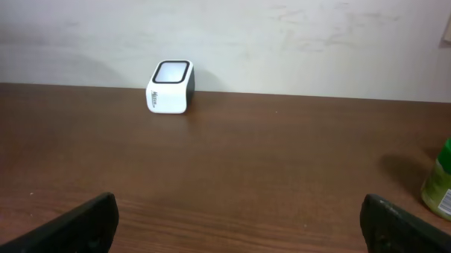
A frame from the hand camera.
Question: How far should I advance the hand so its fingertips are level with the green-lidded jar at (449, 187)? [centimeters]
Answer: 14.4

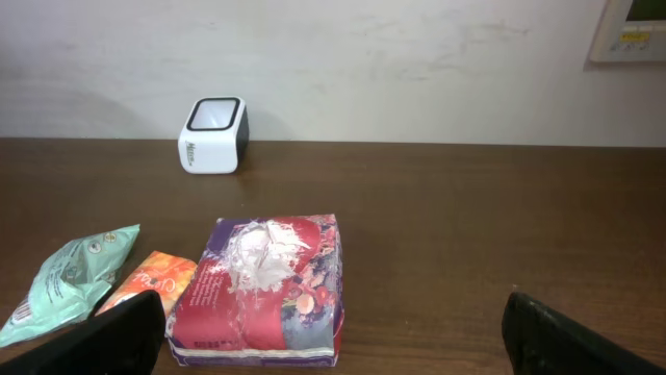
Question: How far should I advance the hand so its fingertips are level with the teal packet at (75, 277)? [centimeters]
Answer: 16.4

